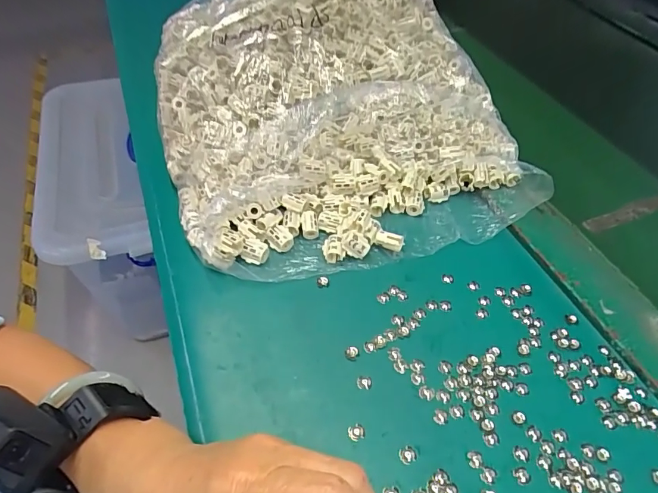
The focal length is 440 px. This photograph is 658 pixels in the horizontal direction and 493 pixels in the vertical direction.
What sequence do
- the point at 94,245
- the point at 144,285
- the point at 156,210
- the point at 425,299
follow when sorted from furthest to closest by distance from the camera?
the point at 144,285, the point at 94,245, the point at 156,210, the point at 425,299

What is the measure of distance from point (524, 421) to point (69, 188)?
3.278ft

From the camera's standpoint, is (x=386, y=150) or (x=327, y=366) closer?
(x=327, y=366)

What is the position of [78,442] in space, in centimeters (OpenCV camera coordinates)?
(-13.4, 10.6, 23.8)

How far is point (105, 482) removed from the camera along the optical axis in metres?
0.23

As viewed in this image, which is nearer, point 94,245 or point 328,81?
point 328,81

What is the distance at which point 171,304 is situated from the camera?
0.34m

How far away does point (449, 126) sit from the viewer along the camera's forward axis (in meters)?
0.45

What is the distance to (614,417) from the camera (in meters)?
0.28

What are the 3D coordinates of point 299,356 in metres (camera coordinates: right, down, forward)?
(-0.021, 0.079, 0.313)

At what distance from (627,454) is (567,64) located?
3.025ft

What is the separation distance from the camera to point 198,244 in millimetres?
369

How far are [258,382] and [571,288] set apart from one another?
258mm

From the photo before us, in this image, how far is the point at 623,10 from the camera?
2.690 feet

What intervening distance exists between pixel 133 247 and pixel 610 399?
813 millimetres

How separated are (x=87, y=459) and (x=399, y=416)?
0.18 metres

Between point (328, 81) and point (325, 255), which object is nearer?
point (325, 255)

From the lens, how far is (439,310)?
0.34m

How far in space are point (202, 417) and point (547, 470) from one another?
8.74 inches

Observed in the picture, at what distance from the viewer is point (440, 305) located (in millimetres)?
346

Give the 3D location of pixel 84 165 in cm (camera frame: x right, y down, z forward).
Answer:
(-54.5, -17.8, 102.9)

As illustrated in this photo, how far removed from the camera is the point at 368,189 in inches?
16.05

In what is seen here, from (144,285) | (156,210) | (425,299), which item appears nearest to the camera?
(425,299)
